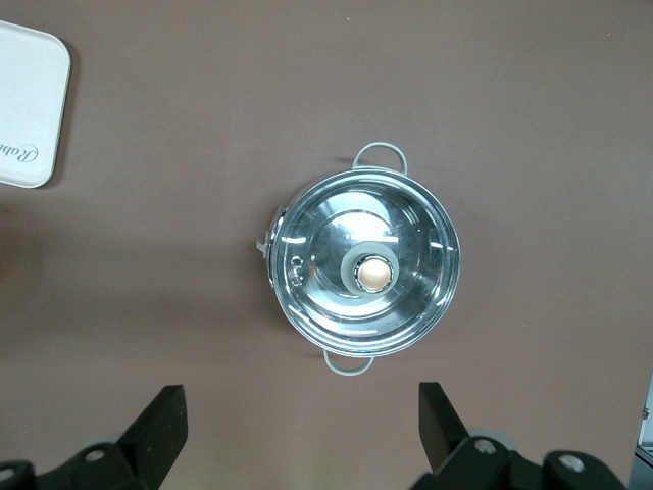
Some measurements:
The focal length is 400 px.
I'm wondering how far the spot at column 598, row 341 is from the pot located at column 364, row 261. (in cm) -> 51 cm
What's the z-distance of the pot located at column 364, row 261 from the camera in cm? -> 45 cm
Give me the range from the camera to the spot at column 560, row 338. (in cm) -> 67 cm
Work out how far the spot at column 127, row 236 is from the camera's viewpoint. (in cm) -> 60 cm
is the spot at column 598, row 341 nearer to camera compared to the spot at column 423, row 243
True or false? -> false
What distance is the spot at column 599, row 19 from the camera at in cm? -> 61 cm
I want to know how far the spot at column 598, row 201 is from the camera. (in cm) -> 65 cm
